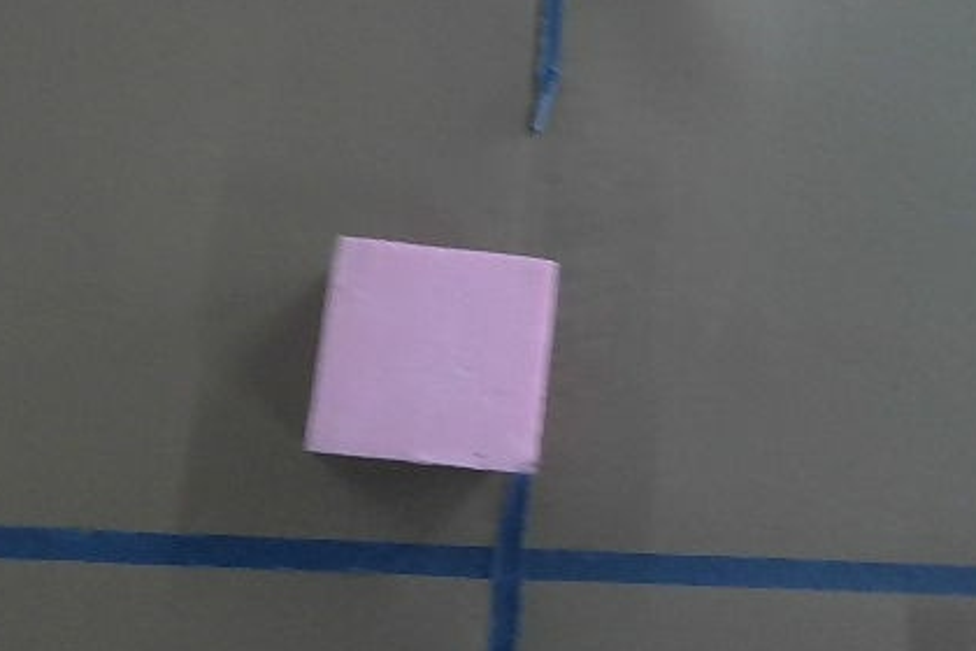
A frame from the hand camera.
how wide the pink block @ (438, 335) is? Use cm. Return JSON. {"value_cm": 6.2}
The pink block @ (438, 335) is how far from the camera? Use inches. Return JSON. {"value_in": 11.6}
